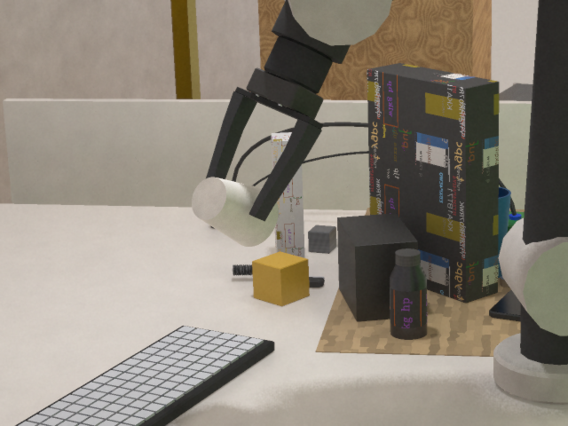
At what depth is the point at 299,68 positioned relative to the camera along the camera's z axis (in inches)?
59.80

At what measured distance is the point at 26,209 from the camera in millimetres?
2386

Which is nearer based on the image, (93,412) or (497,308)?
(93,412)

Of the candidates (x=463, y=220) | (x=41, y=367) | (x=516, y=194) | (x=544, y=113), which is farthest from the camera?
(x=516, y=194)

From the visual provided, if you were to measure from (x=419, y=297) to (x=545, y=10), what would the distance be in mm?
411

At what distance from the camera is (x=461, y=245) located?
1872mm

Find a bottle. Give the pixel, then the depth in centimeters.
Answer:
(408, 296), 175.9 centimeters

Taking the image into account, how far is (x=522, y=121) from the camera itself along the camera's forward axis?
7.994 feet

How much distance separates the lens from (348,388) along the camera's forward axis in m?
1.645

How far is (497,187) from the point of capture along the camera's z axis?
188.0 cm

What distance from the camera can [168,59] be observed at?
18.921ft

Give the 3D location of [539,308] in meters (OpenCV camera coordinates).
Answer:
(0.267, 0.100, 1.554)

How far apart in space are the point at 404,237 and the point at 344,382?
0.248 meters

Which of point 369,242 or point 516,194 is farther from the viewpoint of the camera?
point 516,194

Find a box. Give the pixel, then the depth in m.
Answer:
(369, 261), 1.818 m

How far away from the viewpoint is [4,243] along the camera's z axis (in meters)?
2.210

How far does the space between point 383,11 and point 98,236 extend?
2.800ft

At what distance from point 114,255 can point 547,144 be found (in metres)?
0.804

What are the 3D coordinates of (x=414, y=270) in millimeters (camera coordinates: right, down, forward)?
(155, 68, 1758)
